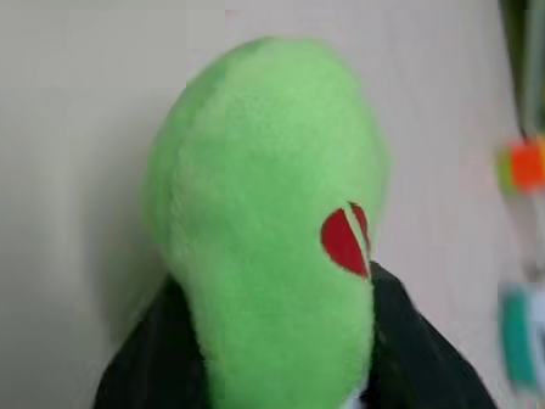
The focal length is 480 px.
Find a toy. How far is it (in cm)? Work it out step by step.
Pixel: (267, 178)
Endpoints: (174, 276), (369, 276)
Size in the image = 369 - 174 = 195 px
Actual size ≈ 2.7 cm
Distance = focal length · actual size / size in the image = 480 · 2.7 / 195 = 6.6 cm
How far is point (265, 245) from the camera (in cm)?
6.3
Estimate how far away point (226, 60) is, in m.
0.076
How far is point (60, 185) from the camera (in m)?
0.105
